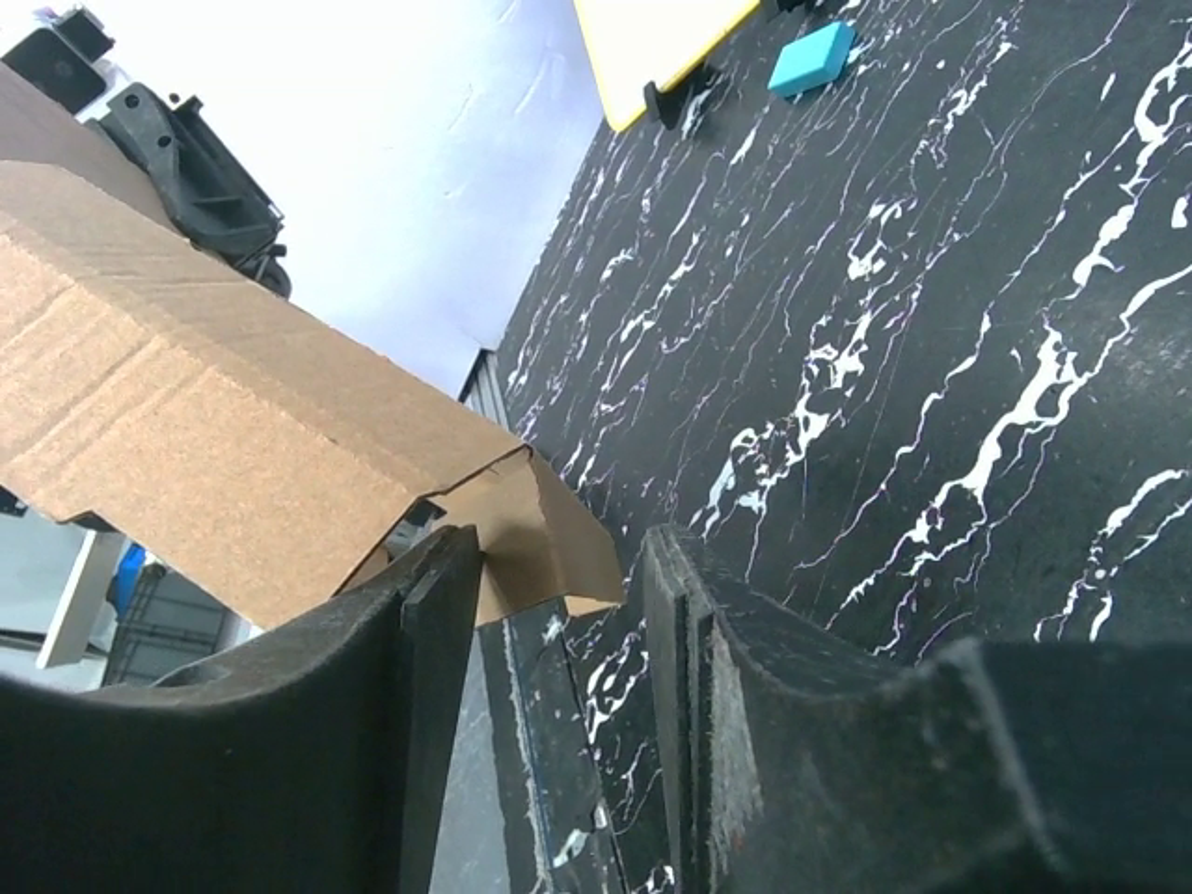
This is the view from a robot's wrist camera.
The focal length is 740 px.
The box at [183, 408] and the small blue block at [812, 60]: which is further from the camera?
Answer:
the small blue block
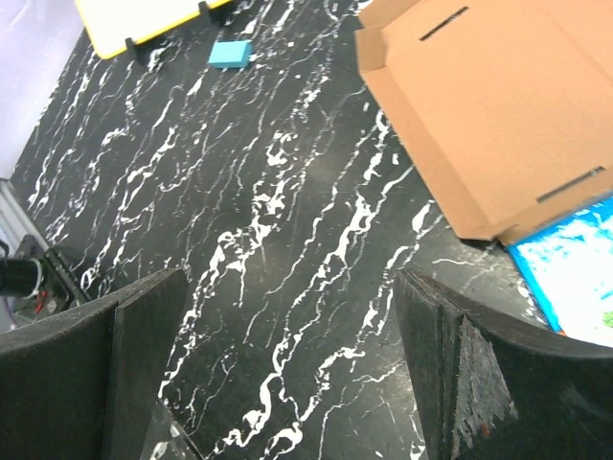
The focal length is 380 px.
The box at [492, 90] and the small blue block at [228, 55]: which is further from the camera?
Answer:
the small blue block
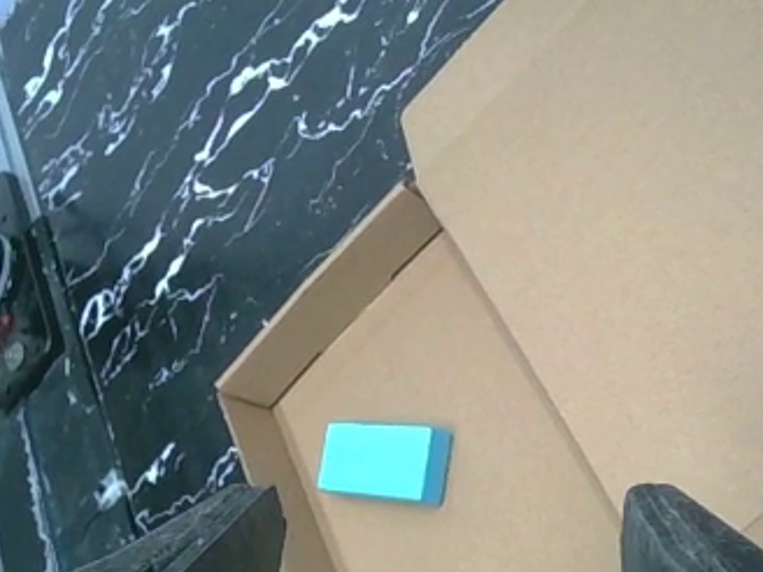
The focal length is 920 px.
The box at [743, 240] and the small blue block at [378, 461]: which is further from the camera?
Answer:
the small blue block
